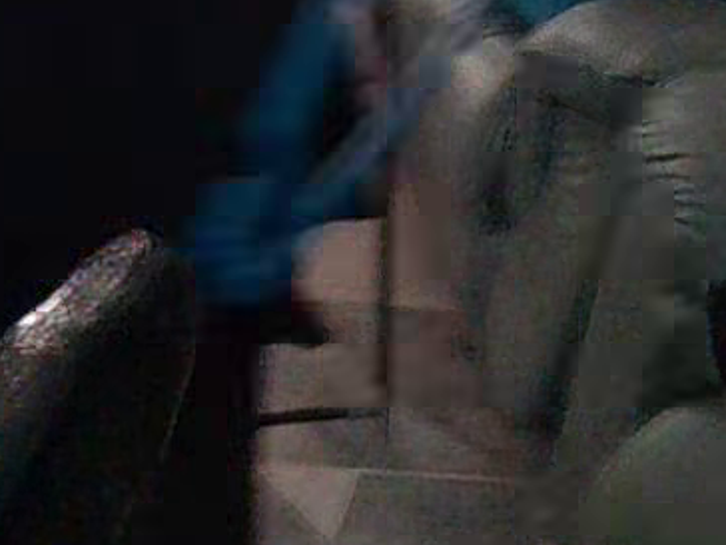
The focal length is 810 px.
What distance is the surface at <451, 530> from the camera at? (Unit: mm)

Close to 935 mm.

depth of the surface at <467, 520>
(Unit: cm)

Looks like 94.6 cm.

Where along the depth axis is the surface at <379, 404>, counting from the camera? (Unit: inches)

About 41.6 in.

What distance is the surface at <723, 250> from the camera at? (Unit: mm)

About 503 mm from the camera.

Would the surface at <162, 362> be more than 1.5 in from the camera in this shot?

Yes.

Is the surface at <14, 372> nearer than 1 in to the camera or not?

No.

